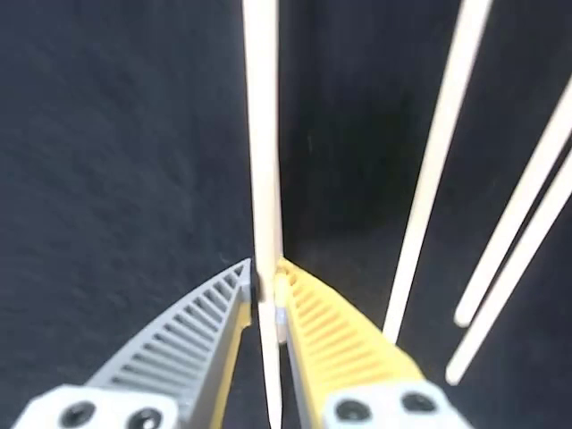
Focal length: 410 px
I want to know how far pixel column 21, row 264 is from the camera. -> 13.4 centimeters
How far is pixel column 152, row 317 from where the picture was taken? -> 14.8 centimeters
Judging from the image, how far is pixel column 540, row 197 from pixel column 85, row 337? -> 16.3 centimeters
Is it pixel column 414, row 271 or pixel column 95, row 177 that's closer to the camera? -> pixel column 95, row 177
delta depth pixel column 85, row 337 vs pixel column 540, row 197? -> 2.4 centimeters
